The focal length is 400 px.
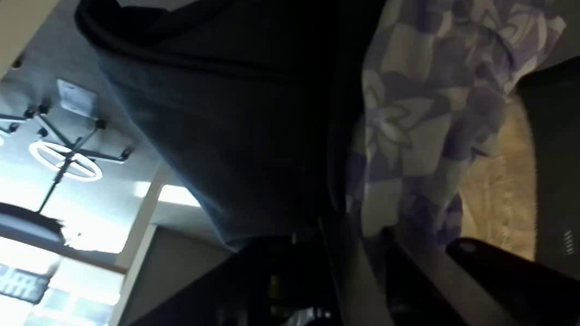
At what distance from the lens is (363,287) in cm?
9.2

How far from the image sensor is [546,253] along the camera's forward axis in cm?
46.0

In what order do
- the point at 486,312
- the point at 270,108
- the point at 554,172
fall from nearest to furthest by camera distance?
the point at 486,312 < the point at 270,108 < the point at 554,172

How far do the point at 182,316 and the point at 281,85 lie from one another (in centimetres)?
8.9

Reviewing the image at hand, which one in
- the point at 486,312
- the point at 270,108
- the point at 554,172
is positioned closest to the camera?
the point at 486,312

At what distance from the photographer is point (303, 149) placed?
0.155 metres

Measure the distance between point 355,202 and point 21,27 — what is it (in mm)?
587

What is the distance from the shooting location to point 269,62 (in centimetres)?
14.6

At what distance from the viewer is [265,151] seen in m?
0.157

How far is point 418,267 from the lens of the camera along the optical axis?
0.101 m

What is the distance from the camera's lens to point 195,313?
0.279 ft

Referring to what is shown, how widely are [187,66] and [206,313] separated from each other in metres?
0.091

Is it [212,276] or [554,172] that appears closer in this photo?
[212,276]

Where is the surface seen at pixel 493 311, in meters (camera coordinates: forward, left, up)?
(0.086, -0.043, -0.031)

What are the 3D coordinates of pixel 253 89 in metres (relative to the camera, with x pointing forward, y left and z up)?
(0.146, 0.014, 0.027)

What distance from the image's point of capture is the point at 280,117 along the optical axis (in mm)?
150

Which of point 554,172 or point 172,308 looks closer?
point 172,308

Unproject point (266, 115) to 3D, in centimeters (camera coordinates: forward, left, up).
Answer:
(15.0, 0.9, 1.8)

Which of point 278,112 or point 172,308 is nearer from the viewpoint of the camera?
point 172,308

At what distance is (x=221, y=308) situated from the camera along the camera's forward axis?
3.46 inches

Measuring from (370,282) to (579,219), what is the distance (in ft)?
1.521

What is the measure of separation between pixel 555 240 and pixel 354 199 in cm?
43.3
